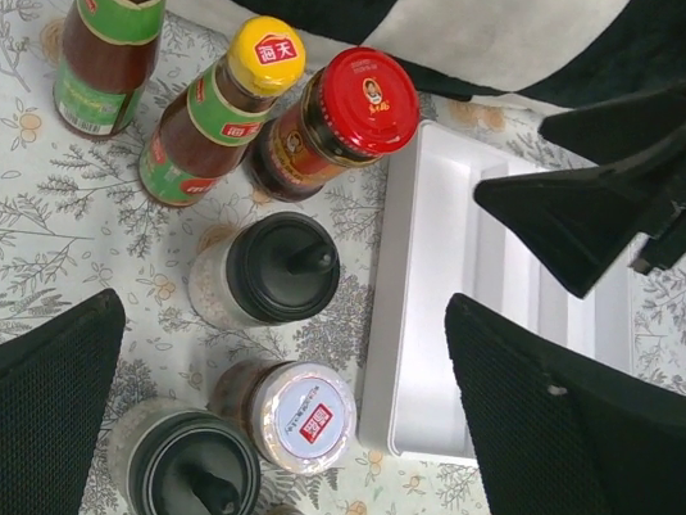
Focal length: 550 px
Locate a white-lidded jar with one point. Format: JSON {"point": [299, 410]}
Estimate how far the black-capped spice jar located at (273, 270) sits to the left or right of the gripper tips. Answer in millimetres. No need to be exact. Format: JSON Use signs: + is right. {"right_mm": -9}
